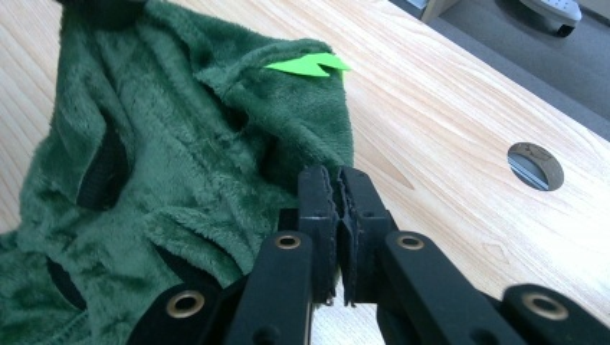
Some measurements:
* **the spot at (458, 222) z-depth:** 0.236 m
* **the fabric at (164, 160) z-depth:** 0.119 m
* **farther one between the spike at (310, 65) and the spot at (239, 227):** the spike at (310, 65)
